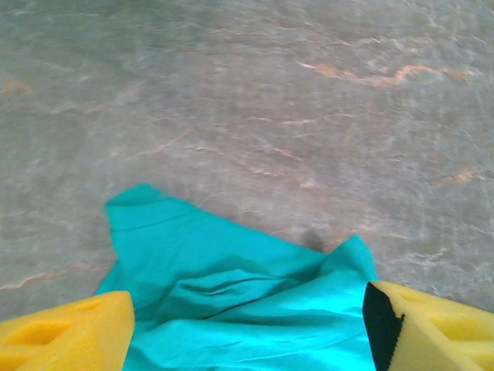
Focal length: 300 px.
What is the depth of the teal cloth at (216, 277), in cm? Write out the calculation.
True span ≈ 18.5 cm
Opposite edges: (106, 277), (376, 277)
Span in pixels = 376 − 106 = 270 px
Distance from the camera = focal length × true span / span in pixels = 300 × 18.5 / 270 = 20.6 cm
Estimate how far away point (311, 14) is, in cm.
26.4
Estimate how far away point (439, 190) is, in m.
0.28
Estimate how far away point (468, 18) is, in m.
0.30
